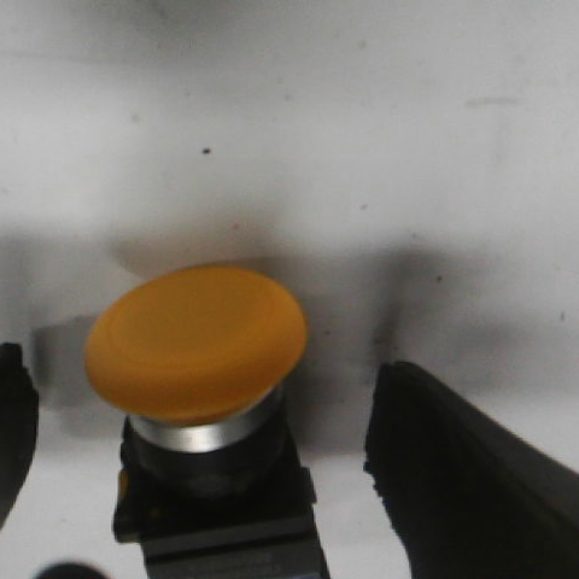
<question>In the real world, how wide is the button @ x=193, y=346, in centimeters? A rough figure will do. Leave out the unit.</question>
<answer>4</answer>
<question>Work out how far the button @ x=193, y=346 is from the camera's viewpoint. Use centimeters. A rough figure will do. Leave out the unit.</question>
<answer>9</answer>
